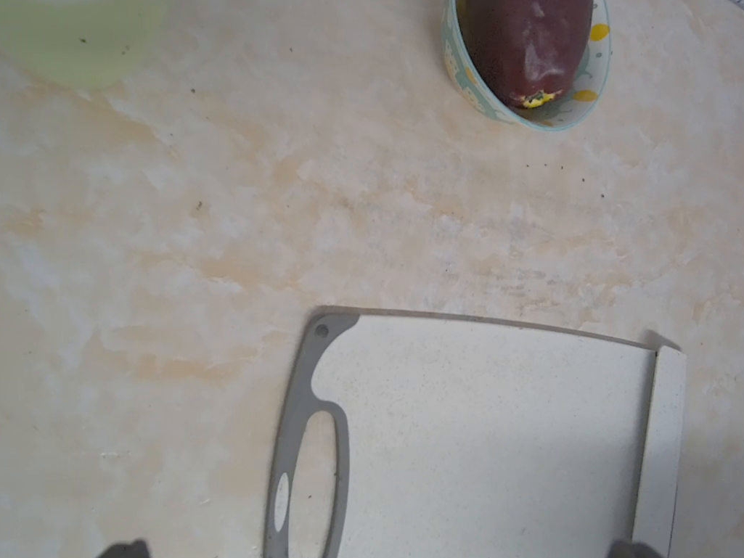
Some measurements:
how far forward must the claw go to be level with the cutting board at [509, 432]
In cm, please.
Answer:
~19.2 cm
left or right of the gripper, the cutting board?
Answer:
Right
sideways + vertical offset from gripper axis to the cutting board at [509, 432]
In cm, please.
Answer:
Right: 10.4 cm, down: 15.6 cm
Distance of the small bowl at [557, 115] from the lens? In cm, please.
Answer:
~30.0 cm
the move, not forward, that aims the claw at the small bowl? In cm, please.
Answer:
Right: 12.2 cm, up: 3.4 cm
